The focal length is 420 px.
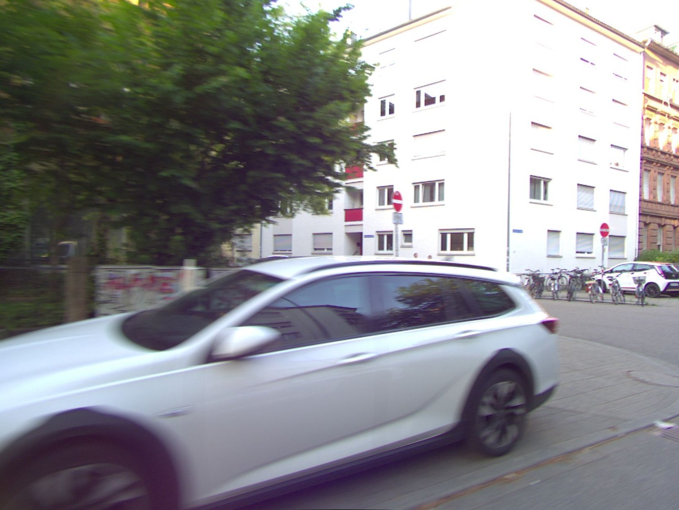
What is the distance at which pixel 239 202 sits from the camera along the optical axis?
7.36 m

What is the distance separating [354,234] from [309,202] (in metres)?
17.7

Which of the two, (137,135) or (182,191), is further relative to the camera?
(182,191)

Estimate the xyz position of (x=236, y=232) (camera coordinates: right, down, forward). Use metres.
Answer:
(-1.99, -0.42, 8.11)

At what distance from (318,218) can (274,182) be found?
2231 cm

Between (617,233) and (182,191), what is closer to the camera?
(182,191)

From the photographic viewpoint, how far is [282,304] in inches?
102

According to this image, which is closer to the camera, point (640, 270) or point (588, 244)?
point (640, 270)

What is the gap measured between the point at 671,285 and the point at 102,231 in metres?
21.2

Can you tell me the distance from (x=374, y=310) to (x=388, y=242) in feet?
88.6

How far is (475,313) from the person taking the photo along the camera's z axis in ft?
10.7

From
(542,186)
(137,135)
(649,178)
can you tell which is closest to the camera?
(137,135)

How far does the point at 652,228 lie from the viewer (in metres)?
29.0

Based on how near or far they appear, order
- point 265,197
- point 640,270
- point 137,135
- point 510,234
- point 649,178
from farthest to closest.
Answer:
point 649,178, point 510,234, point 640,270, point 265,197, point 137,135

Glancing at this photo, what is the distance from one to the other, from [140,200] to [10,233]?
287 inches

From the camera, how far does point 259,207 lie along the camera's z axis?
805cm

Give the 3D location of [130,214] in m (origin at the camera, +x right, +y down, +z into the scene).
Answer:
(-3.42, -0.64, 6.92)

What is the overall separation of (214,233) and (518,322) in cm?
524

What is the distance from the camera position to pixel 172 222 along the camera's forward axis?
23.1 feet

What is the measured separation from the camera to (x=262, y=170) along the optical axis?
693 cm

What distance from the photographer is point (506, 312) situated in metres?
3.49

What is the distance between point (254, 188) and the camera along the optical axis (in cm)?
751

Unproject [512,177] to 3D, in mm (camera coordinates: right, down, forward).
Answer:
(8954, -3877, 21552)
